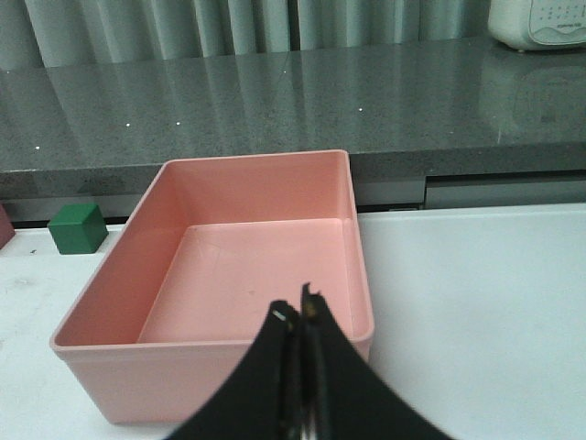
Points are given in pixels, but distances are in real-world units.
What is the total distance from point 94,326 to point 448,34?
3.394 ft

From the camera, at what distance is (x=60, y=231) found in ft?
1.920

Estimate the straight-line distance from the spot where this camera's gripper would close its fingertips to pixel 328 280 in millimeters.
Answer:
402

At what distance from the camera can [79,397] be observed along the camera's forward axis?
1.355ft

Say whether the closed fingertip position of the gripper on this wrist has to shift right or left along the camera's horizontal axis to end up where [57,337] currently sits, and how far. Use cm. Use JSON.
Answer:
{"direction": "left", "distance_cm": 17.5}

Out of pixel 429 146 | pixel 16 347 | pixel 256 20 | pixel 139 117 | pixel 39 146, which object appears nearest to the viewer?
pixel 16 347

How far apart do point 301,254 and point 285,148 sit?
0.504 ft

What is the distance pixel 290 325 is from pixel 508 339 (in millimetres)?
400

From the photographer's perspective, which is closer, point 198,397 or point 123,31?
point 198,397

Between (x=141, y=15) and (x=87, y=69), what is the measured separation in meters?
0.193

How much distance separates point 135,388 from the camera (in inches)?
13.81

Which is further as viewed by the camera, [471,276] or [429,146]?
[429,146]

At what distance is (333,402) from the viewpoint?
70mm

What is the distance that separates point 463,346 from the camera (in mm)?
423

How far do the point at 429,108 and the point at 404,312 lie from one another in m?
0.367

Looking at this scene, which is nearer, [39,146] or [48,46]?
[39,146]

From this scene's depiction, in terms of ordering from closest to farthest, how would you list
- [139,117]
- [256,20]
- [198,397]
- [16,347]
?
[198,397] → [16,347] → [139,117] → [256,20]

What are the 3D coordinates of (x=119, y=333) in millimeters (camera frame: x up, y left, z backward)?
(-116, 160, -426)

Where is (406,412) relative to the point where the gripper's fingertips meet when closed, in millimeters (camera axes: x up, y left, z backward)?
(2, -14, 49)

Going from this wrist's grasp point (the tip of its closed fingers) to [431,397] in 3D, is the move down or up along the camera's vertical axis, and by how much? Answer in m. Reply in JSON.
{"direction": "down", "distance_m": 0.126}

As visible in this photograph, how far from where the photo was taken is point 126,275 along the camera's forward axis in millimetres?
447

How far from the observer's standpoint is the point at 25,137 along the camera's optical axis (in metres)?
0.734

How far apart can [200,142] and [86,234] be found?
199 millimetres

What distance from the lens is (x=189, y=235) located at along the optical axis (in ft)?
2.012

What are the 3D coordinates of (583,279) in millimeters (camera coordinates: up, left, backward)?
(-75, -314, -487)

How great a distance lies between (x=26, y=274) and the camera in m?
0.578

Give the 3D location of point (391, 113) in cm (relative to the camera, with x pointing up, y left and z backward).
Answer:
(14.9, -15.8, -70.2)
